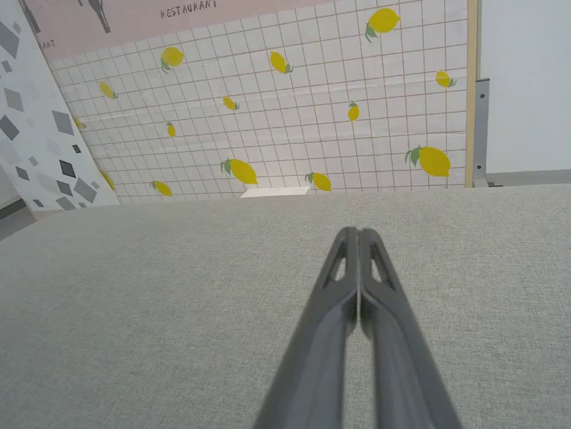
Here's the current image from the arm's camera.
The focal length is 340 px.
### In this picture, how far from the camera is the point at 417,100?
The point at 417,100 sits about 786 mm away.

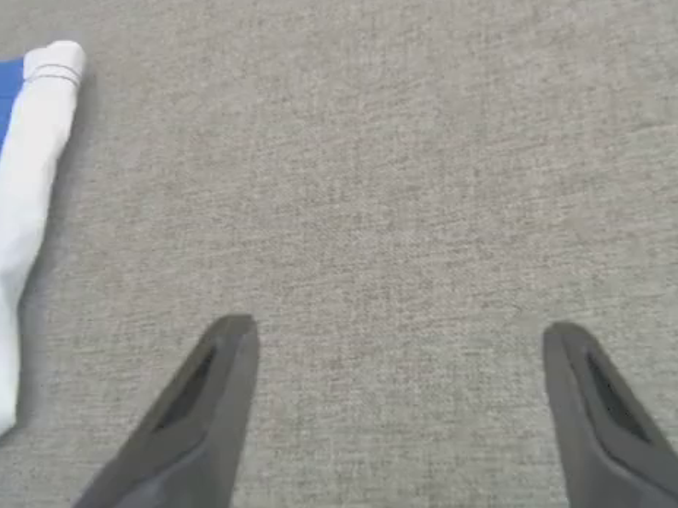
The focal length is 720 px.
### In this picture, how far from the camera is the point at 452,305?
The point at 452,305 sits about 151 mm away.

